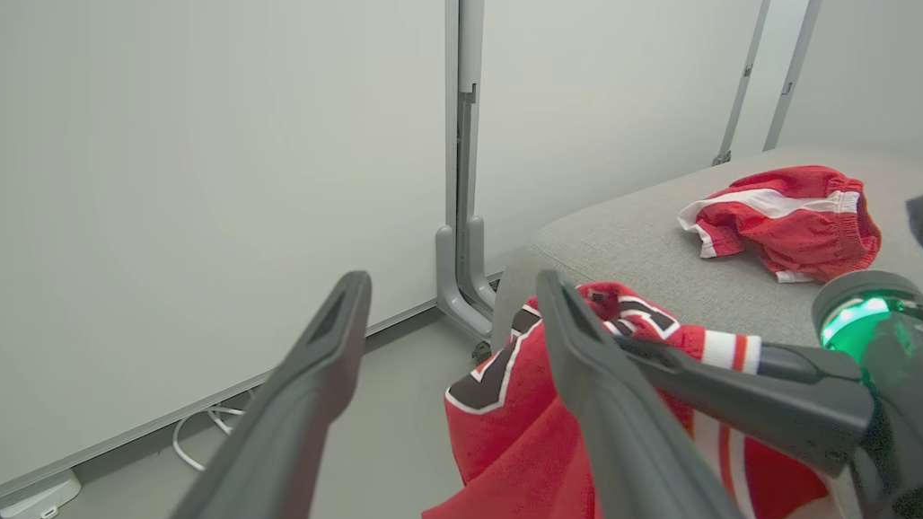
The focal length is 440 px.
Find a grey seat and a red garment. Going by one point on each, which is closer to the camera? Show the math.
Grey seat: pixel (623, 243), depth ≈ 55.2 cm
Red garment: pixel (791, 207), depth ≈ 45.9 cm
Compare the depths: 45.9 < 55.2
Answer: red garment
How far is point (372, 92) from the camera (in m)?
0.658
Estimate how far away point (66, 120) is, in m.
0.453
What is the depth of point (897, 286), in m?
0.165
